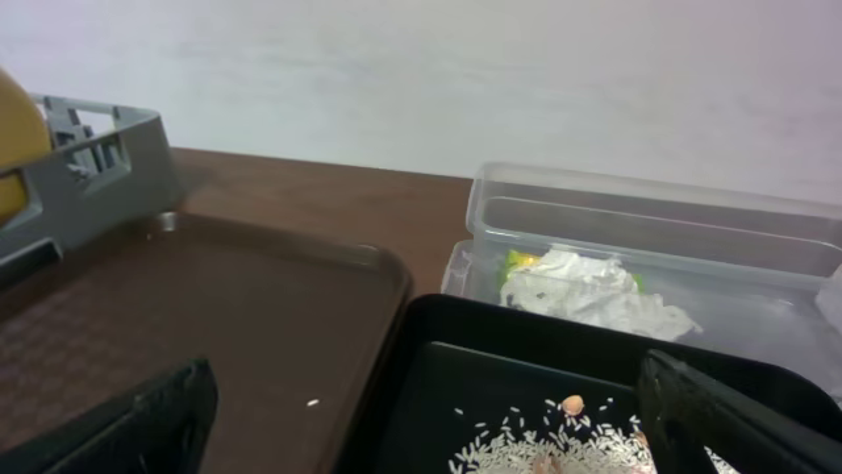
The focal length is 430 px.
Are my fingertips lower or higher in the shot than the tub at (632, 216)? Lower.
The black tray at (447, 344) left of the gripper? No.
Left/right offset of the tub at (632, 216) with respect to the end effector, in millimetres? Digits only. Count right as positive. 192
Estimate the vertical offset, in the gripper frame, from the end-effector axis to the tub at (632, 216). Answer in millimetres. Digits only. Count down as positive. 73
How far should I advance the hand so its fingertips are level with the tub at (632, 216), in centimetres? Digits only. 28.6
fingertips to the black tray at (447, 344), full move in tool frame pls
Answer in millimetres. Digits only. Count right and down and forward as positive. [23, 144, 195]
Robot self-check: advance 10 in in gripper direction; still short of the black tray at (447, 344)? No.
